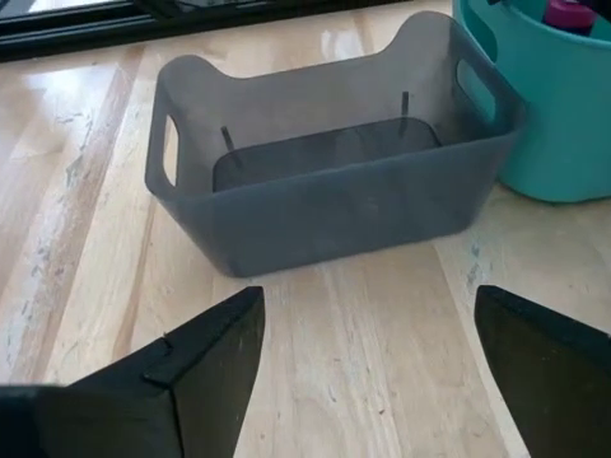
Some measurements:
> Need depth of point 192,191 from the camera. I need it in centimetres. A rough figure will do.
About 27 centimetres.
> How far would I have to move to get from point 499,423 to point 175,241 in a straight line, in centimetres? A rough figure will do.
About 22 centimetres.
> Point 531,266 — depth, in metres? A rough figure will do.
About 0.24 metres.
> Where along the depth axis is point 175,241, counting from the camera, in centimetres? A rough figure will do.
About 29 centimetres.
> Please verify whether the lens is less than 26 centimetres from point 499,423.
Yes.
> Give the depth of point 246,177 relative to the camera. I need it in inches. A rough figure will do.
About 12 inches.
